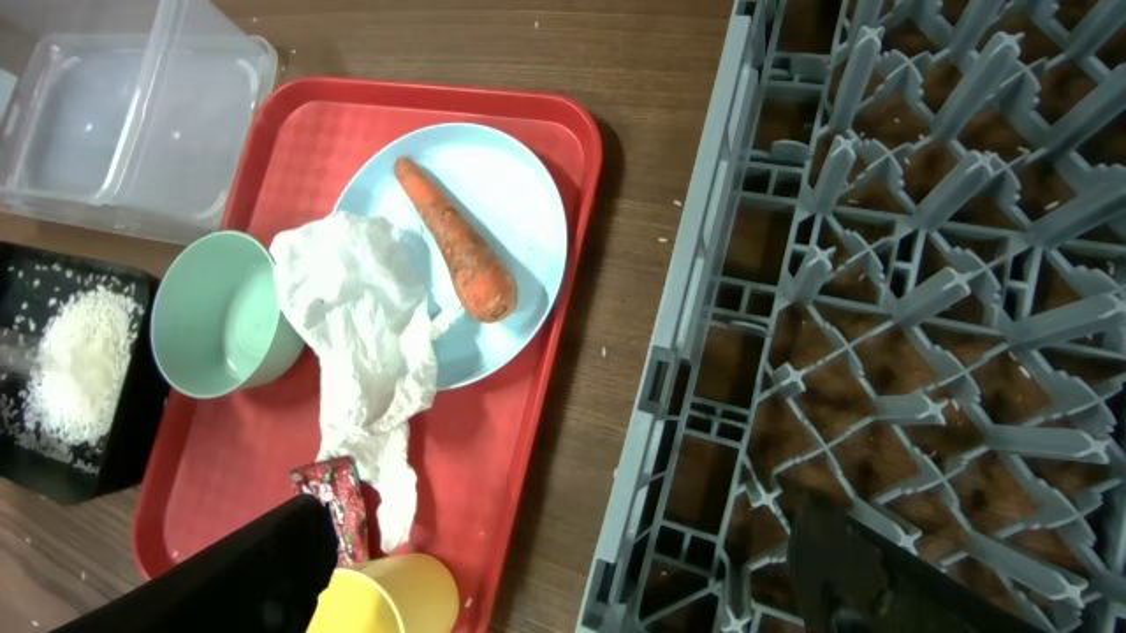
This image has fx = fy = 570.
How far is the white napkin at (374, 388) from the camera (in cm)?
36.4
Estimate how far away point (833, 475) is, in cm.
30.3
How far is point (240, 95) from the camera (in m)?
0.470
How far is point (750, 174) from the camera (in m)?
0.335
